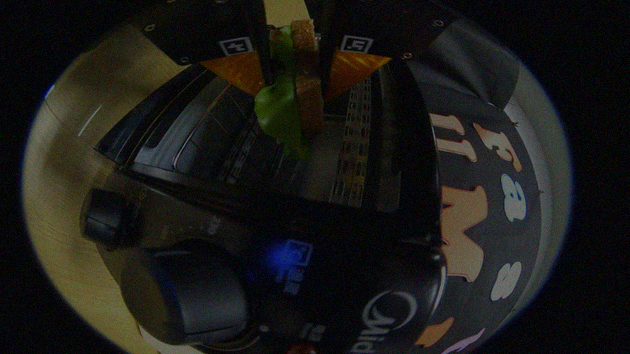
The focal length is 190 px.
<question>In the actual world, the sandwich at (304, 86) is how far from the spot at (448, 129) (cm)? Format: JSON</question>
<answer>{"estimate_cm": 86.4}</answer>
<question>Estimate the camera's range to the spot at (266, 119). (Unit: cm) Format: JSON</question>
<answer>{"estimate_cm": 11.2}</answer>
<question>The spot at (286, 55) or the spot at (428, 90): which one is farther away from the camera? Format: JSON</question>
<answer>{"estimate": "spot at (428, 90)"}</answer>
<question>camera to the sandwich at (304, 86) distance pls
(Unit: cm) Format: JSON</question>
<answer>{"estimate_cm": 10.0}</answer>
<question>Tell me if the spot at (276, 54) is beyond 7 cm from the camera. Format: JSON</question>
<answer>{"estimate": true}</answer>
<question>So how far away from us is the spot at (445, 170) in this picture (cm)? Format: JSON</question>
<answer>{"estimate_cm": 55.4}</answer>
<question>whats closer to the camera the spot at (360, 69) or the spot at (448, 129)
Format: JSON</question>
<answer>{"estimate": "spot at (360, 69)"}</answer>
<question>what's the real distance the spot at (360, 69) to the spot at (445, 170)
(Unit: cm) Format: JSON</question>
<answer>{"estimate_cm": 63.7}</answer>
